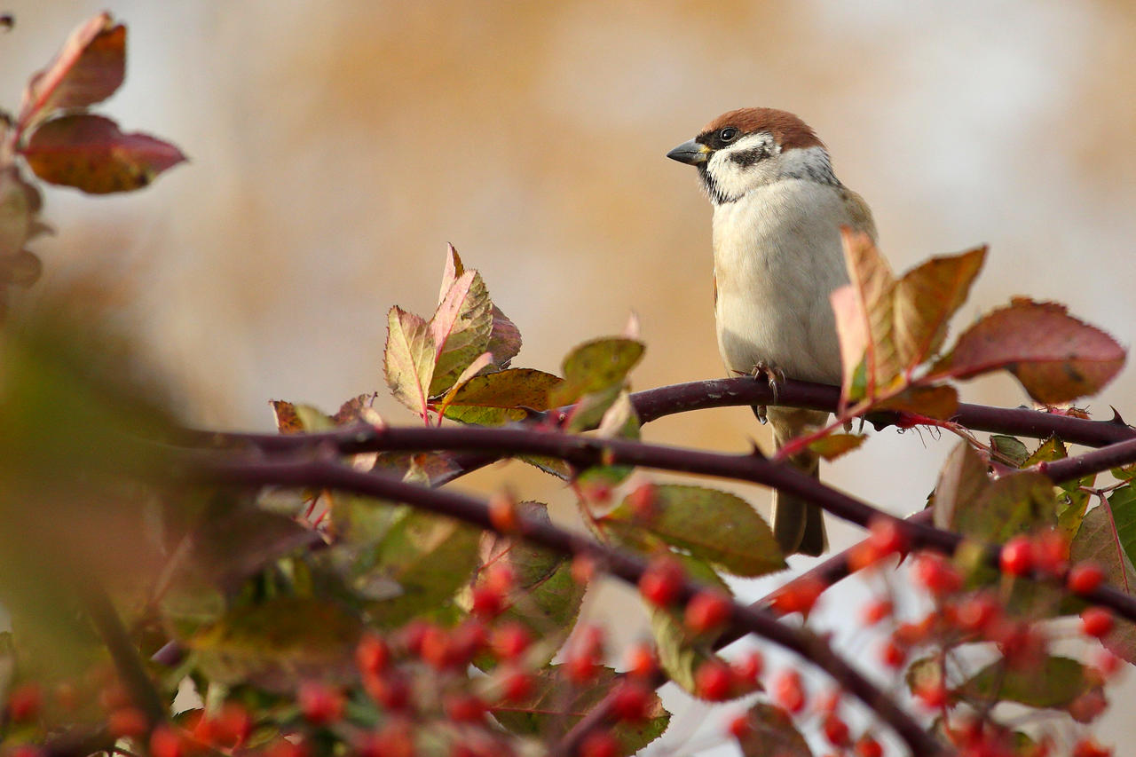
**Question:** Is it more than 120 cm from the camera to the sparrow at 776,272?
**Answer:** No.

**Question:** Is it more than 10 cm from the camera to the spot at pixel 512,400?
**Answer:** Yes.

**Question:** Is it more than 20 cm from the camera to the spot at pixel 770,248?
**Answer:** Yes.

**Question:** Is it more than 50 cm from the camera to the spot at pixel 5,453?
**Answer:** No.

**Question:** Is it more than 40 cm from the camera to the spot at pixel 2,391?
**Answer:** No.

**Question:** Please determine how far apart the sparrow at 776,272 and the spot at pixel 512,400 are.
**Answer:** 20.3 cm.

